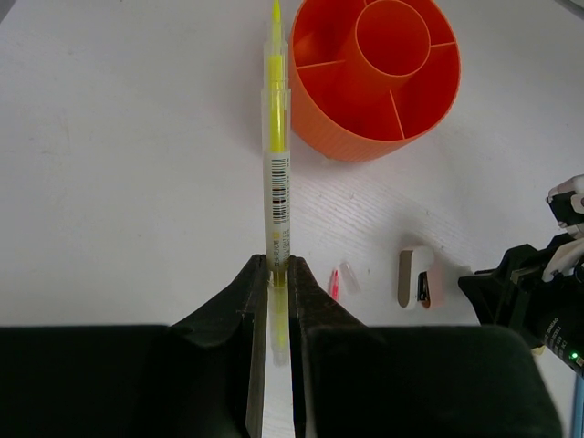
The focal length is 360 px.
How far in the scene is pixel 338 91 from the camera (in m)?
0.308

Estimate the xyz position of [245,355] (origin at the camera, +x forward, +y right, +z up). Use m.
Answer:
(0.070, -0.010, -0.026)

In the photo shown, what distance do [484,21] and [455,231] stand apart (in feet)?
0.857

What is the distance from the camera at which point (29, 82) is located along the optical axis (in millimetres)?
324

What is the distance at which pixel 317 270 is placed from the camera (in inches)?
14.27

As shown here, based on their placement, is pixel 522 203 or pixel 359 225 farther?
pixel 522 203

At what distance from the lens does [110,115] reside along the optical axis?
336 millimetres

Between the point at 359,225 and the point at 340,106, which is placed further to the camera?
the point at 359,225

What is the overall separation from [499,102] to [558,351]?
293 mm

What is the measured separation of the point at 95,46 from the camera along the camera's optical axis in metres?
0.338

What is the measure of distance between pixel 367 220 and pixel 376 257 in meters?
0.040

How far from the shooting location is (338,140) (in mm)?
300

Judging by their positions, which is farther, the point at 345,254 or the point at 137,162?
the point at 345,254

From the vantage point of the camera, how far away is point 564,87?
0.443m

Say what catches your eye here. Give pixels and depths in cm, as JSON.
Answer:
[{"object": "orange cup", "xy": [315, 123], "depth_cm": 29.8}, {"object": "pale yellow pen", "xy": [276, 173], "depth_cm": 12.3}]

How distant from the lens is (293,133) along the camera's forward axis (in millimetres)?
369

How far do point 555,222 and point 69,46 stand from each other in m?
0.558

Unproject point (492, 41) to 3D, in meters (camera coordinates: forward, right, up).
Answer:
(0.428, 0.240, 0.222)
